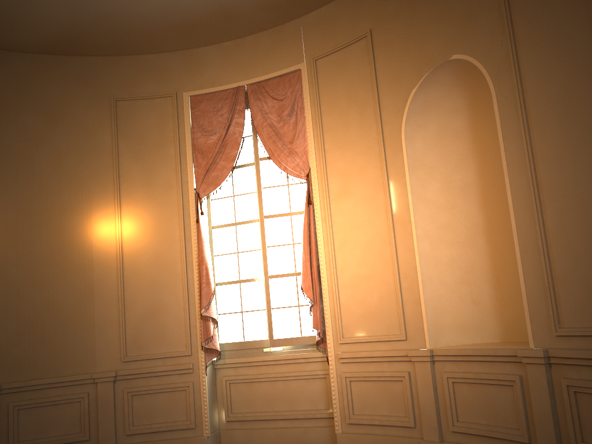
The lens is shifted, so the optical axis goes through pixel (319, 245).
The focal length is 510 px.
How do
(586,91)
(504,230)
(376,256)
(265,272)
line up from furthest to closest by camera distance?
(265,272) → (376,256) → (504,230) → (586,91)

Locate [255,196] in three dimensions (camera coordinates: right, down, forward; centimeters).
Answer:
(-68, -52, 548)

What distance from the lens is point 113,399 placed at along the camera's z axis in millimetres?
5047

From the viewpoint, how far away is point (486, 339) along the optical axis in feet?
13.8

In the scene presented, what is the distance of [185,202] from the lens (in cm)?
540

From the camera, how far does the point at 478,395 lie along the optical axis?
3807 mm

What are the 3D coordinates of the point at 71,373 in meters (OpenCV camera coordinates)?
(-2.44, 1.26, 5.05)

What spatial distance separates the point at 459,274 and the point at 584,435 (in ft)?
5.22

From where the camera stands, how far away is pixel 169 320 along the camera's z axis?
5.24 metres

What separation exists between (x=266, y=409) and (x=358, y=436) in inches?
43.4

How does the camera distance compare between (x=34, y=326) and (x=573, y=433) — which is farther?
(x=34, y=326)

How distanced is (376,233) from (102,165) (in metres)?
3.02

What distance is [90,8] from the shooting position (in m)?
4.79

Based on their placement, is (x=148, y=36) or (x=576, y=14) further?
(x=148, y=36)

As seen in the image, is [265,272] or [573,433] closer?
[573,433]

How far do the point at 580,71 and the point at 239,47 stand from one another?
3.63 m

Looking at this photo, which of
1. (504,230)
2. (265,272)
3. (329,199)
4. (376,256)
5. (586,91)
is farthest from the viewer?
(265,272)

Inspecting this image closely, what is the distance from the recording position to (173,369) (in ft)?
16.8

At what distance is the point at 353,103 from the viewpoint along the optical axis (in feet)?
15.8

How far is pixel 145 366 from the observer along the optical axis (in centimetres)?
518

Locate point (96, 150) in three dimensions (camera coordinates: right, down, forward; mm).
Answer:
(-2363, -1008, 5436)

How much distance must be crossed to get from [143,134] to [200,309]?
1.99 meters

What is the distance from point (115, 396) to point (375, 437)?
8.54 feet
